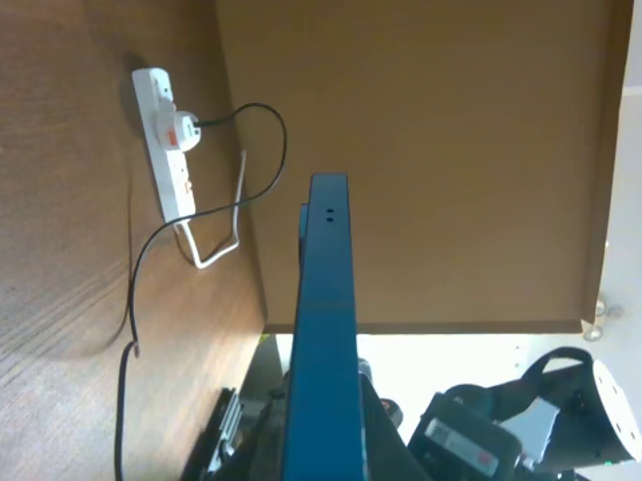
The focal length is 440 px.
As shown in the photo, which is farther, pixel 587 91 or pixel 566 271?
pixel 566 271

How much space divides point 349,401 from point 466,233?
0.943 metres

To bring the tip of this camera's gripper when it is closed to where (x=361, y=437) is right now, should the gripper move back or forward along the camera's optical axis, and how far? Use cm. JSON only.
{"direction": "back", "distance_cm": 2.9}

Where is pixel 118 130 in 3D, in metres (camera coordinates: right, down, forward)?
(-0.236, -0.128, 0.512)

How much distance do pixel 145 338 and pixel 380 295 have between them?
62.6 cm

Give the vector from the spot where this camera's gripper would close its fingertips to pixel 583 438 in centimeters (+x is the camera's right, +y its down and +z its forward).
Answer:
(14.8, 8.0, 14.6)

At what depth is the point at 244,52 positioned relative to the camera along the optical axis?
0.901 metres

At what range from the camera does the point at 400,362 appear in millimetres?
1900

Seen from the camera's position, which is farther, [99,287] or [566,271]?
[566,271]

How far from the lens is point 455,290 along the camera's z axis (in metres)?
1.016

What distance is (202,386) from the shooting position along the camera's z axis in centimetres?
70.0

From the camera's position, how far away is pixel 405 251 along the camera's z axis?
996 mm

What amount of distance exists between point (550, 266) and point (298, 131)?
63.7 cm

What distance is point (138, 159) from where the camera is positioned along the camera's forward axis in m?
0.551

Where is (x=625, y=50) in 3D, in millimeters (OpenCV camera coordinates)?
(572, -358, 791)

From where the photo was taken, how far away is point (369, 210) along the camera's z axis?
3.193 feet

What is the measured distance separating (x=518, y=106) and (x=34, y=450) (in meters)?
0.913

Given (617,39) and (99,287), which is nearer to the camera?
(99,287)

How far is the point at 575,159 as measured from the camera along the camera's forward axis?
2.854ft

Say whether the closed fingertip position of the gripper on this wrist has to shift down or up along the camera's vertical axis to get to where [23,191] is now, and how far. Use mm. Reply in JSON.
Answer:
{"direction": "up", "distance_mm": 74}

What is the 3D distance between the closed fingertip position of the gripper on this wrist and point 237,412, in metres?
0.762

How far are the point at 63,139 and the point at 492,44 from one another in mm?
757

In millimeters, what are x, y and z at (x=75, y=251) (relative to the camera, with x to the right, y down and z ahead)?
(-237, 11, 426)

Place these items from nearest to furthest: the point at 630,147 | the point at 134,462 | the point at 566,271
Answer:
the point at 134,462 < the point at 566,271 < the point at 630,147

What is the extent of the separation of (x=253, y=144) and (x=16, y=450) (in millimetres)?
733

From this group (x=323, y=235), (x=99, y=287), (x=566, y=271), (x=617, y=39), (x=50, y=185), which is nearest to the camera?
(x=323, y=235)

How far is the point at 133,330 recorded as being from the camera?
515 mm
